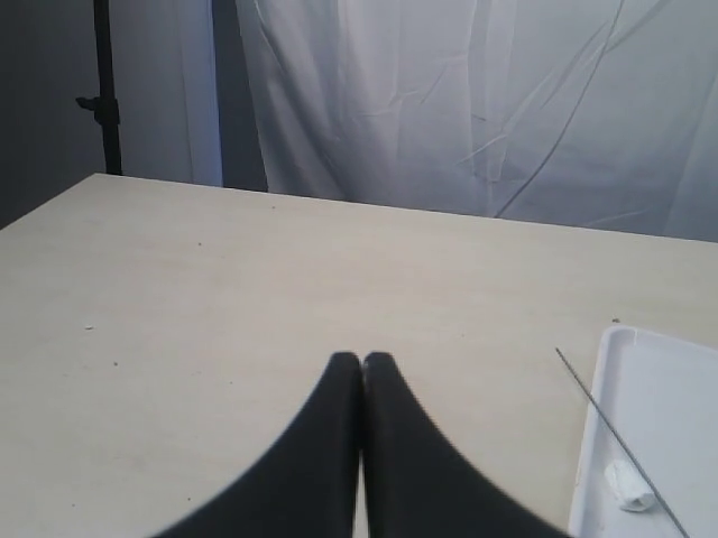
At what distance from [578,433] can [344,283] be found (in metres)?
0.240

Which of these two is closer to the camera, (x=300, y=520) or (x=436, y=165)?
(x=300, y=520)

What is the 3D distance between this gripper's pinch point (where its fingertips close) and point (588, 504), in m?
0.274

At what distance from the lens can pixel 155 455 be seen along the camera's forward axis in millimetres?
341

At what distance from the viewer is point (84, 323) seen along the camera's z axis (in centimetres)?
45.0

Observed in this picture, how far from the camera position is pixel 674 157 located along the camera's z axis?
771mm

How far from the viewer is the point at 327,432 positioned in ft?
0.272

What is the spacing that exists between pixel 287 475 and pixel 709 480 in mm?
379

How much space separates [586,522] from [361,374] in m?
0.282

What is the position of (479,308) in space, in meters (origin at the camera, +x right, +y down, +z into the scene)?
(0.113, 0.060, 0.509)

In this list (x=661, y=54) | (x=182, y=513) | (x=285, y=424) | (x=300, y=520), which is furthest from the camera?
(x=661, y=54)

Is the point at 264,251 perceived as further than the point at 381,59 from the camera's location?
No

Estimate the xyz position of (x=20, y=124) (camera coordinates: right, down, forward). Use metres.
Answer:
(-0.550, -0.195, 0.912)

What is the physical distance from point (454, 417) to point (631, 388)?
144 millimetres

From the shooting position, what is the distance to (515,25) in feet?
2.375

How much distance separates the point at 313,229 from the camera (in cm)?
62.7

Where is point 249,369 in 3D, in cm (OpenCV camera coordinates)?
(-8.0, 9.4, 41.4)

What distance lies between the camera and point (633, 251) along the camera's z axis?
24.94 inches

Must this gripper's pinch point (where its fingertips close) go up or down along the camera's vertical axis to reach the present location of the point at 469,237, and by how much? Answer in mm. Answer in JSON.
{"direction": "up", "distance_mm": 40}

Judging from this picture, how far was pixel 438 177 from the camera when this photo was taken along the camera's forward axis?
2.725 feet

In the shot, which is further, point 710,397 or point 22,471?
point 710,397

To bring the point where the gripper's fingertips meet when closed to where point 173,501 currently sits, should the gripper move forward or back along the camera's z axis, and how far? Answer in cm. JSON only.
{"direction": "forward", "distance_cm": 19.4}

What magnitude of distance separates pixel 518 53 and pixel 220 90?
0.493m

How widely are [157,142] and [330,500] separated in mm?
1027

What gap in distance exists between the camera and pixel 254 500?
0.065 m

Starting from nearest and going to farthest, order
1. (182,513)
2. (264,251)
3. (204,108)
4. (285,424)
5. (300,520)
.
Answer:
1. (300,520)
2. (182,513)
3. (285,424)
4. (264,251)
5. (204,108)

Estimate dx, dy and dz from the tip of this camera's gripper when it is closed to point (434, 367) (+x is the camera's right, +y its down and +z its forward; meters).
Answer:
(0.059, 0.064, 0.312)
